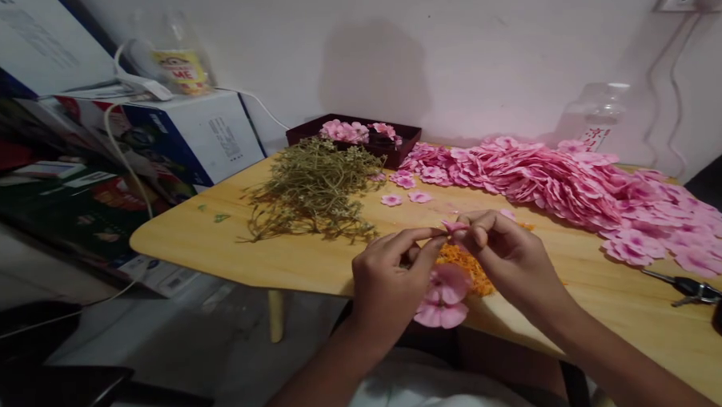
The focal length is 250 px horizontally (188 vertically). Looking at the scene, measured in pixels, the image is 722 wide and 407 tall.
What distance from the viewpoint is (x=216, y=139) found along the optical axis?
75.0 cm

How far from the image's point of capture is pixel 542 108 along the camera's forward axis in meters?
0.43

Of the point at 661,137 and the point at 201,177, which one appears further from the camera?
the point at 201,177

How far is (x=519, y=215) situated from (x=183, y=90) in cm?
86.5

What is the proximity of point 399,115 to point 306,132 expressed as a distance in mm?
226

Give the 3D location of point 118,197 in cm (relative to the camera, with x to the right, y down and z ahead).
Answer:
(-69.2, -3.9, 91.8)

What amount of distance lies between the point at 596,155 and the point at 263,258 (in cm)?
56.7

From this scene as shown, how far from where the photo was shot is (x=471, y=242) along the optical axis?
0.21 meters

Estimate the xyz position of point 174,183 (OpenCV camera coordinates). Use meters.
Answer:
(-0.550, -0.092, 0.904)

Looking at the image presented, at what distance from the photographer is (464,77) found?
1.459 ft

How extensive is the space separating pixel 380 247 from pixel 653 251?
385 mm

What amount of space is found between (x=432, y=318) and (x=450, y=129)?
51.5 centimetres

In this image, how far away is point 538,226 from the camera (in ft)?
1.17

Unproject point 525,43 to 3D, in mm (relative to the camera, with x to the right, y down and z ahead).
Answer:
(286, -374, 348)

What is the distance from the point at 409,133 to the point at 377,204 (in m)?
0.28

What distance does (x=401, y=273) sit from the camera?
0.22m

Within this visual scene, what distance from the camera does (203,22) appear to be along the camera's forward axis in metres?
0.60

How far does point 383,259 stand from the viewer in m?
0.22

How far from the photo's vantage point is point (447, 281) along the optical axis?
0.24 meters
